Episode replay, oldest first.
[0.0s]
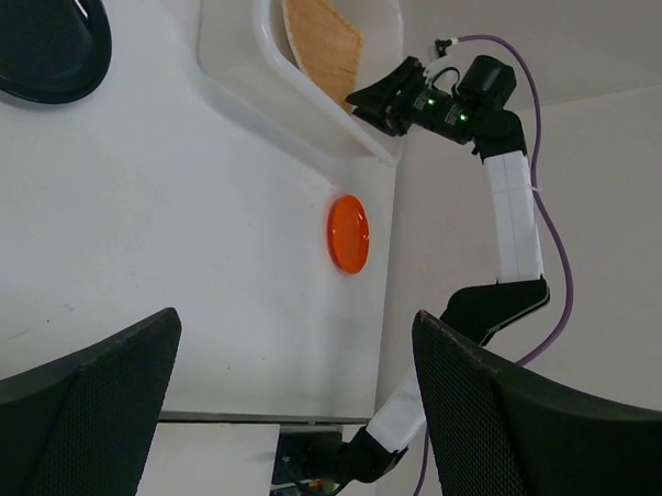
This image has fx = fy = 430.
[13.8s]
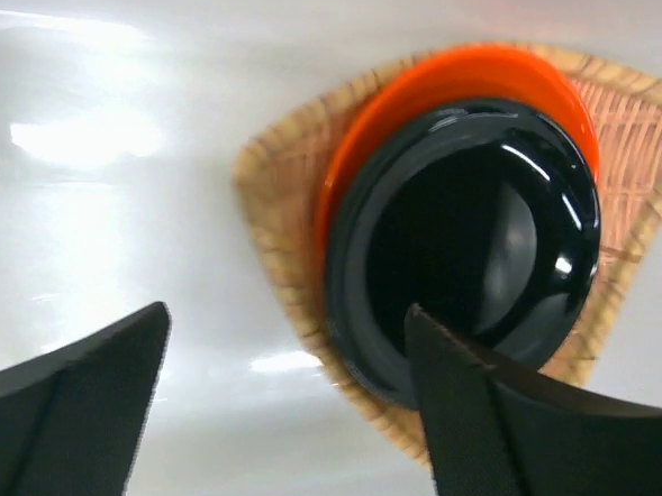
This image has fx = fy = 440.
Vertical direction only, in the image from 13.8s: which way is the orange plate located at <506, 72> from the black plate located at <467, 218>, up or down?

up

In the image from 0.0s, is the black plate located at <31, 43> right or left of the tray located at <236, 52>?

left

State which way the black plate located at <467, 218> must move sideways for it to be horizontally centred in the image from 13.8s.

left

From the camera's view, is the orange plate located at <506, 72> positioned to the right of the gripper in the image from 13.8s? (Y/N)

Y

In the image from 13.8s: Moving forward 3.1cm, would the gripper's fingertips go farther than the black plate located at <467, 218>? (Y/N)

N

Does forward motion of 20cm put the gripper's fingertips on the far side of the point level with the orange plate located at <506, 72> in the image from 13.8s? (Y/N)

Y

